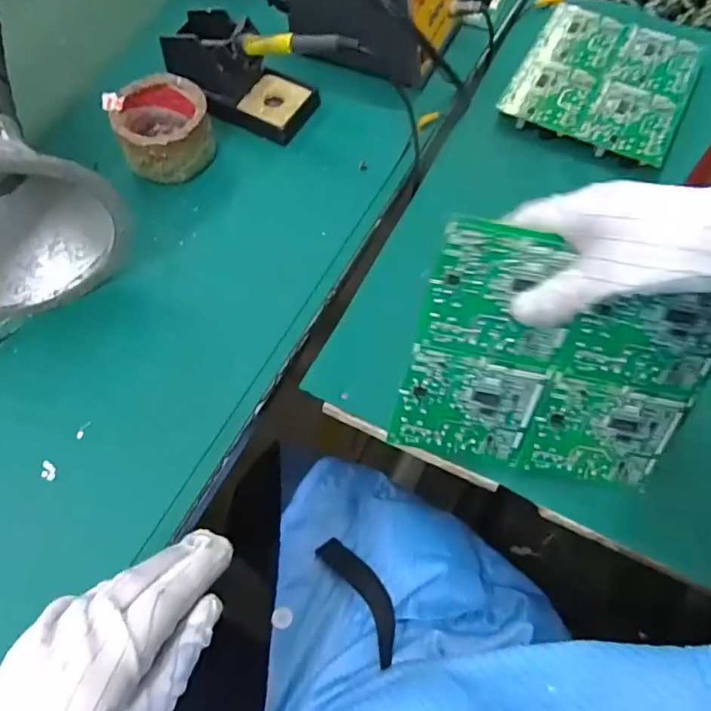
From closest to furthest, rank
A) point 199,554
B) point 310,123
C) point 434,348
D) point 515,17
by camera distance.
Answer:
point 199,554 → point 434,348 → point 310,123 → point 515,17

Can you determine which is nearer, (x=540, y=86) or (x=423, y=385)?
(x=423, y=385)

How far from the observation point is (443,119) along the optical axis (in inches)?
22.27

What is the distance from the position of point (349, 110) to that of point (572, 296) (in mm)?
335

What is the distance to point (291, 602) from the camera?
1.724ft

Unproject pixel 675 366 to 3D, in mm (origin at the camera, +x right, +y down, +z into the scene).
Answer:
(208, 7, 369)

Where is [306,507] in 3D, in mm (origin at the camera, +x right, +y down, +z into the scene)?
(-53, 162, 584)

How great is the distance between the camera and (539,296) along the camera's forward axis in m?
0.336

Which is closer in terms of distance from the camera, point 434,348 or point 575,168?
point 434,348

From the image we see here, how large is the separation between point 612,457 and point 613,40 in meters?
0.472

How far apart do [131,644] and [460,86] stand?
56.9 centimetres

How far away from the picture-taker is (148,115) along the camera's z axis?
515 millimetres

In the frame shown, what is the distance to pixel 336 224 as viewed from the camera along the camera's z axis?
0.503m

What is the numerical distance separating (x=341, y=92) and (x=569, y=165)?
0.795 ft

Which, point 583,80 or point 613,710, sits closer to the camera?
point 613,710

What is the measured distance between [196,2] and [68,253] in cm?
39.2

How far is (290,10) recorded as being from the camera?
0.548 m

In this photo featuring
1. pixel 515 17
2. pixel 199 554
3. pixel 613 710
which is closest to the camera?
pixel 613 710

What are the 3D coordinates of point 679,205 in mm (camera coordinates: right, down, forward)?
(164, -76, 286)

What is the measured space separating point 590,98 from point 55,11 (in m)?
0.604

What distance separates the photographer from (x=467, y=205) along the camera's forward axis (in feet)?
1.755

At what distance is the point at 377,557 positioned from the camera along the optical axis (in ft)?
1.700

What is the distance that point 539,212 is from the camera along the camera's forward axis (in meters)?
0.335
